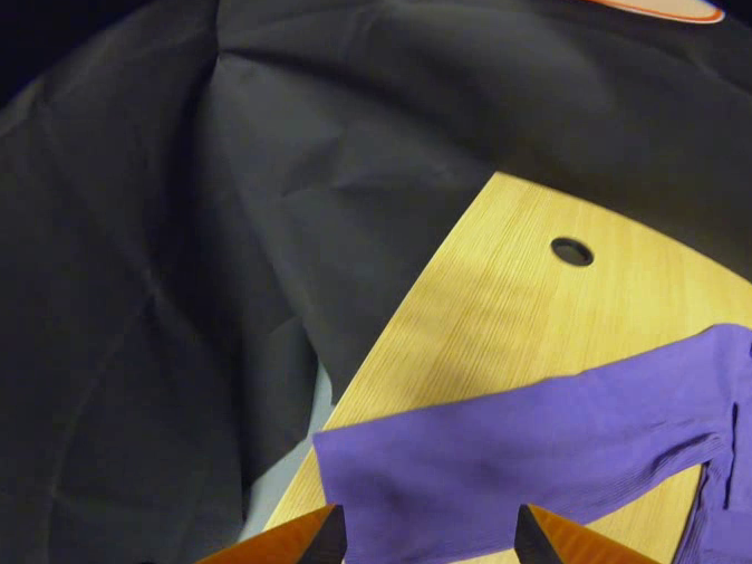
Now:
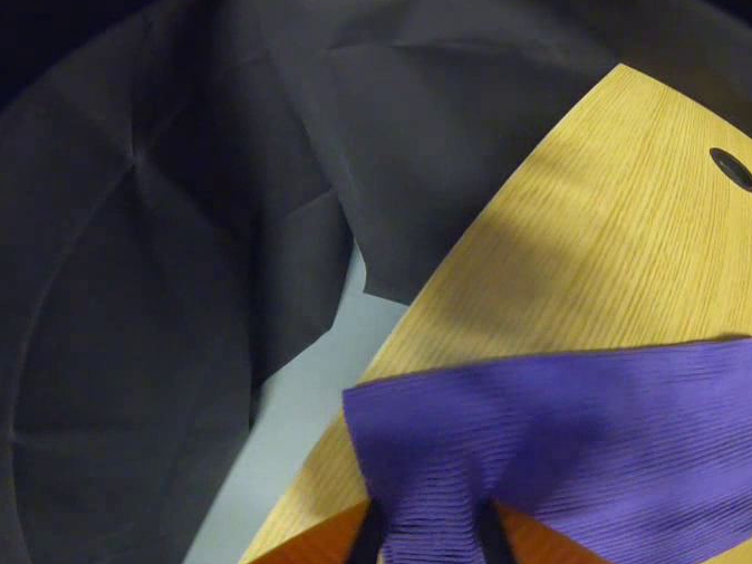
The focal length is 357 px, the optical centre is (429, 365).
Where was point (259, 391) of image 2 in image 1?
[249, 491]
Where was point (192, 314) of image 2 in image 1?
[195, 420]
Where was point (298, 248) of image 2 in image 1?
[272, 368]
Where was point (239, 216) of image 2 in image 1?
[225, 342]
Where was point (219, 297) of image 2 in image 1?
[214, 408]
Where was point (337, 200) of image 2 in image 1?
[299, 327]
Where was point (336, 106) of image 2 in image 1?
[292, 254]
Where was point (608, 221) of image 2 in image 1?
[445, 337]
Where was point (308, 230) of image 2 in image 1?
[279, 353]
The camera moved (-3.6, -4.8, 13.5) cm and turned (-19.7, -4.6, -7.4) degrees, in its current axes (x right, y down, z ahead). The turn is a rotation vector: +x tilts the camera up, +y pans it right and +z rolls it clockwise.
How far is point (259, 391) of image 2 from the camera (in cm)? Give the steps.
Same point in image 1: (249, 491)
Lens distortion: too large to triangulate
Estimated depth ≈ 78.9 cm
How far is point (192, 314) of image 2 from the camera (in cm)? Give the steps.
Same point in image 1: (195, 420)
Lens distortion: too large to triangulate
Estimated depth ≈ 40.9 cm
